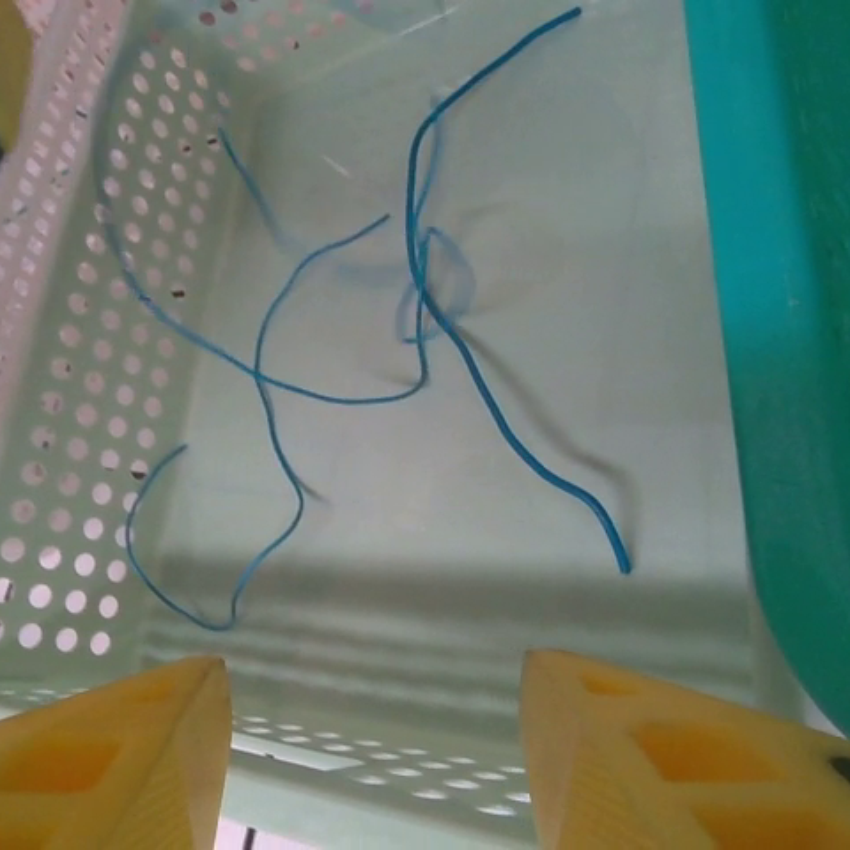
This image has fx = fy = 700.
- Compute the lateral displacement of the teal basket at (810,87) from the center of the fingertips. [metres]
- 0.081 m to the right
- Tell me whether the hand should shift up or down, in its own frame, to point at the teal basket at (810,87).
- up
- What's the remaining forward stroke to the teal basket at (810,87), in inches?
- 3.0 in
